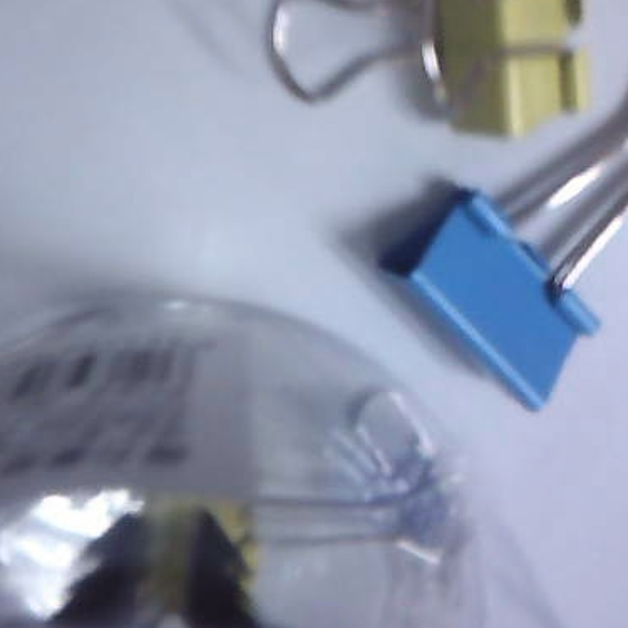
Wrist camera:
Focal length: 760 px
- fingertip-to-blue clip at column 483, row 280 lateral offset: 0.039 m right.
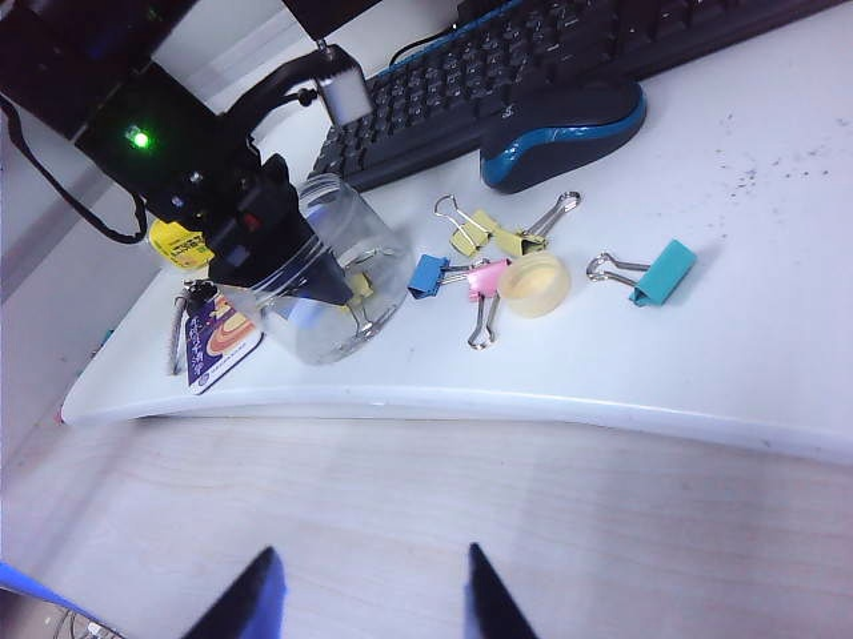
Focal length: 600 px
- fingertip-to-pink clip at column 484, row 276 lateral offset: 0.030 m right.
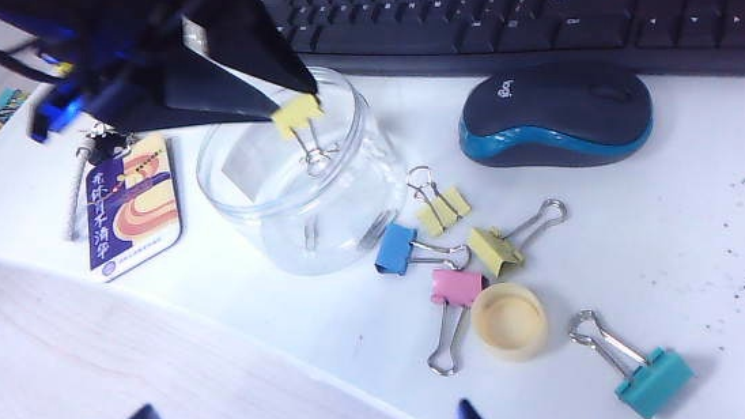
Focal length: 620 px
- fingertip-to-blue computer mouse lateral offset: 0.093 m right.
